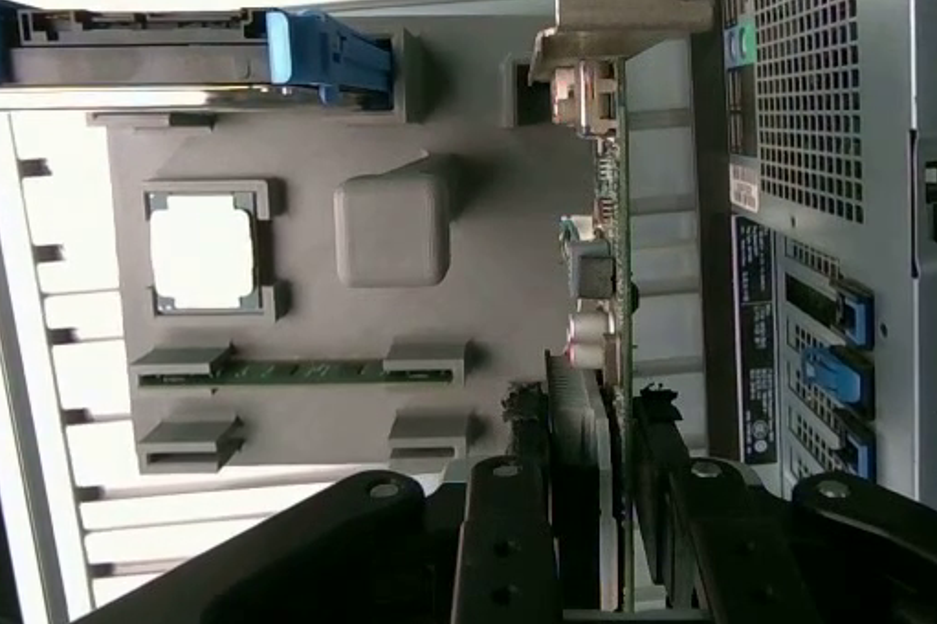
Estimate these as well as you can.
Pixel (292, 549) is 246 mm above the work surface.
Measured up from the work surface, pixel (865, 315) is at 134 mm.
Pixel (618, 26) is 209 mm above the work surface.
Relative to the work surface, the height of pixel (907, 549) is 242 mm.
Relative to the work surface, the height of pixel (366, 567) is 239 mm.
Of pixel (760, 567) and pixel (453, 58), pixel (760, 567) is higher.
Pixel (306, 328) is 0 mm above the work surface.
